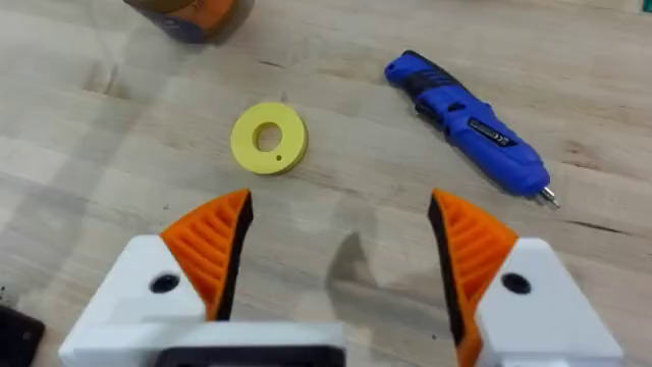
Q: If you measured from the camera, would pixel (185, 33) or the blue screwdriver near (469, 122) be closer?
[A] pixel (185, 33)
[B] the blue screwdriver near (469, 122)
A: B
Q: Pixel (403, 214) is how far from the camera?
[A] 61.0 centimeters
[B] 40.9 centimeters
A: B
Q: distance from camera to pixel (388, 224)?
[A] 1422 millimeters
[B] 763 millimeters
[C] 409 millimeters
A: C
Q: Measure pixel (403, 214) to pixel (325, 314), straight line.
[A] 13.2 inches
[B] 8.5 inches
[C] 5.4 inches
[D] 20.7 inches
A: C
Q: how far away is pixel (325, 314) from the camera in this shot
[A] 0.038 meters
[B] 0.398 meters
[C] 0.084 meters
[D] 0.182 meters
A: B
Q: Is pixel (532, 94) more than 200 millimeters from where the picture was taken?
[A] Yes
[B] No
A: A
